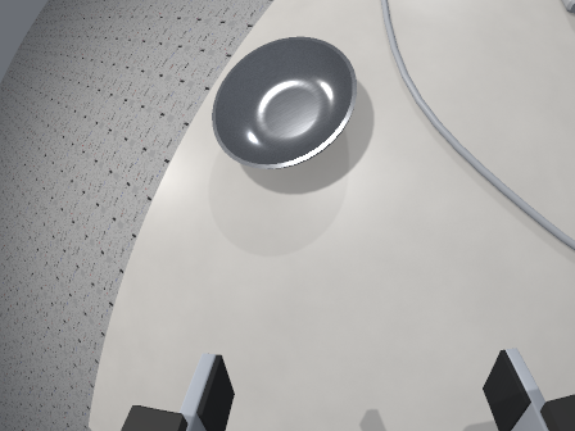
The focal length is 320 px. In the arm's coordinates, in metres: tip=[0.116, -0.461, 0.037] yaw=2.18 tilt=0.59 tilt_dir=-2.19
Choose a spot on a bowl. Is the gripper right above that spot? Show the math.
Bowl: pixel (284, 103)
Going straight down, the gripper lands at: (386, 318)
Gap right in the image: about -0.075 m
Gap up in the image: about 0.162 m
Image right, in the arm's axes = (cos(yaw), sin(yaw)) = (cos(2.18), sin(2.18)) = (-0.572, 0.820)
Image up, in the arm's axes = (-sin(yaw), cos(yaw)) = (-0.820, -0.572)
Move = gap right * image right + gap up * image up = -0.075 * (-0.572, 0.820) + 0.162 * (-0.820, -0.572) = (-0.090, -0.154) m
Target = tip + move = (0.116, -0.461) + (-0.090, -0.154) = (0.026, -0.615) m
Length of the move = sqrt((-0.090)^2 + (-0.154)^2) = 0.178 m
Lined up (within 0.02 m)? 0.178 >= 0.02, so no
